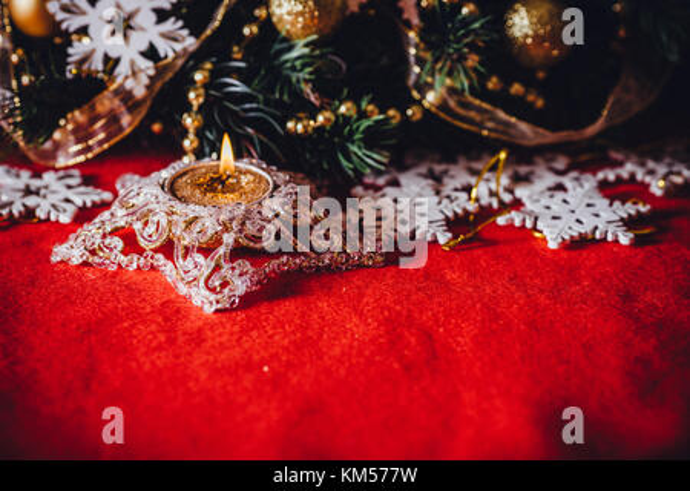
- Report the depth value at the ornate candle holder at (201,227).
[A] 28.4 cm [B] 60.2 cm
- A
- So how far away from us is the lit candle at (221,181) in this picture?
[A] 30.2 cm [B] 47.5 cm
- A
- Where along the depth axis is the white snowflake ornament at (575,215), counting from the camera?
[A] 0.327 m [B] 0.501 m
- A
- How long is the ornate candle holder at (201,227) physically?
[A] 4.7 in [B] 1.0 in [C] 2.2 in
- A
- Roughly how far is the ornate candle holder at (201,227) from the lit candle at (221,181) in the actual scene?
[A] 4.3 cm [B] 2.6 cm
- B
